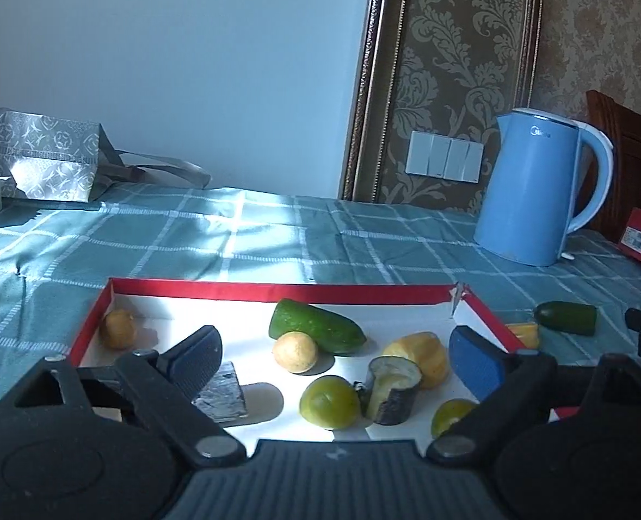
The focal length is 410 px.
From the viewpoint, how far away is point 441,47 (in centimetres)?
72.0

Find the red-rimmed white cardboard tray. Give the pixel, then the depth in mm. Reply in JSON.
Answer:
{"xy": [268, 292], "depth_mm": 335}

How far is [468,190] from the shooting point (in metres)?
0.853

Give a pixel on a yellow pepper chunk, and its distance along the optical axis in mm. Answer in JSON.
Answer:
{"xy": [423, 357], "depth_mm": 280}

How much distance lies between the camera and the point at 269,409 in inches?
9.63

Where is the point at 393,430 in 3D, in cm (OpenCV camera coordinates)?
(4.5, 11.0, 24.1)

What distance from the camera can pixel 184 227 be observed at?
510 mm

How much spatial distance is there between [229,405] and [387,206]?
598 millimetres

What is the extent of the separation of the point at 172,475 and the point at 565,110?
3.679 ft

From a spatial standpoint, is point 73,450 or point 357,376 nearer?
point 73,450

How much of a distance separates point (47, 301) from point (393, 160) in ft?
2.230

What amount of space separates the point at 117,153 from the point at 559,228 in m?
0.728

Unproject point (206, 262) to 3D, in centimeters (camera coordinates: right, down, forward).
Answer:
(-12.4, 0.4, 43.0)

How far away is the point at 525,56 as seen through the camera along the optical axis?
2.444 ft

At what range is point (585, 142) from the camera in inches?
20.15

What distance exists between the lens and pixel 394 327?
1.164ft

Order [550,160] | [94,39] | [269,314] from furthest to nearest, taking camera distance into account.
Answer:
1. [94,39]
2. [550,160]
3. [269,314]

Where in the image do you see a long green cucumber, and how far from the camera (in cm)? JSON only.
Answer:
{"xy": [317, 326], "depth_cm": 29.5}

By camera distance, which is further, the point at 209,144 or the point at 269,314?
the point at 209,144

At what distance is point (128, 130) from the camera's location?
759mm
